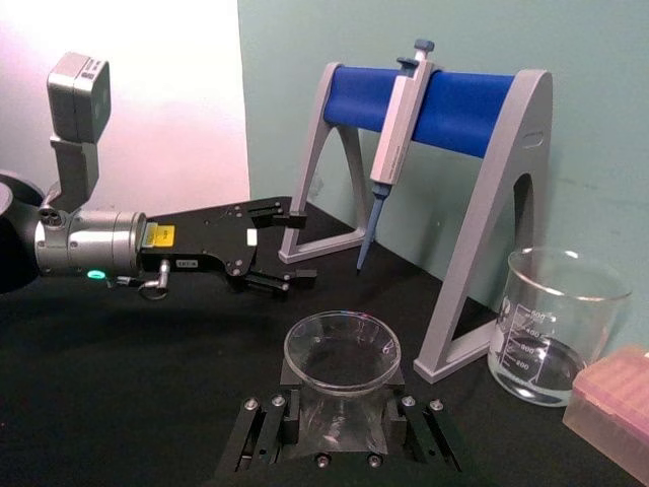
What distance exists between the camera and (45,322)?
44.3 centimetres

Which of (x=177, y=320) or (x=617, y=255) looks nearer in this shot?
(x=617, y=255)

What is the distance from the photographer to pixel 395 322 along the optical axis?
462mm

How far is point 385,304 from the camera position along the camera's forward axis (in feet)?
1.62

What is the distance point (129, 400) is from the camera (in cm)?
34.5

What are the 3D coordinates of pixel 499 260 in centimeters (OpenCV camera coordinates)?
(21.0, 2.0, 47.1)

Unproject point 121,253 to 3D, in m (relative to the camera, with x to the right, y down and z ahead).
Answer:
(-0.161, 0.008, 0.319)

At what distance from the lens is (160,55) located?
35.08 inches

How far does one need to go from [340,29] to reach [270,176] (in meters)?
0.42

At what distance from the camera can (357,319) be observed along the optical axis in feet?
0.57

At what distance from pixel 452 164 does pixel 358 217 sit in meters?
0.19

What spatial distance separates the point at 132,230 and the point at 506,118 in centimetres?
31.1

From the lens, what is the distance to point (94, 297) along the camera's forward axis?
0.49 meters

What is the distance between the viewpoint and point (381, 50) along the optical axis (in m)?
0.56

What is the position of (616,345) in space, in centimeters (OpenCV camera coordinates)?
(27.8, 9.6, 37.4)

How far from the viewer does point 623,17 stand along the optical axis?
1.048 feet

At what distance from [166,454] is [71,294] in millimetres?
294

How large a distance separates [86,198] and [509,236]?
0.42m

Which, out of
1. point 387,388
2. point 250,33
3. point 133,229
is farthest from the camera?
point 250,33

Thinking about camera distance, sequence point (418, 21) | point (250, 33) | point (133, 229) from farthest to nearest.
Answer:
point (250, 33), point (418, 21), point (133, 229)

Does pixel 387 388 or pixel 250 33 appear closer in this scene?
pixel 387 388

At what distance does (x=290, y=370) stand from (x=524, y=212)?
0.30m

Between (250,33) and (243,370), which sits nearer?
(243,370)
